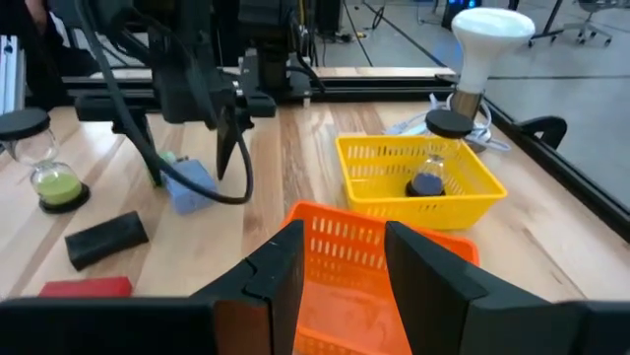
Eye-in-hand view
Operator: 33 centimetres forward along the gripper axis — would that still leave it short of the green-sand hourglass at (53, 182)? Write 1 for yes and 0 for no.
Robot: 0
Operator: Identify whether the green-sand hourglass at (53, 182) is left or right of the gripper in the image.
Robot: Left.
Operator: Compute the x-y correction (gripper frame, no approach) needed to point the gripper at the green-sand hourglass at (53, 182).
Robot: Left: 28.0 centimetres / down: 6.2 centimetres.
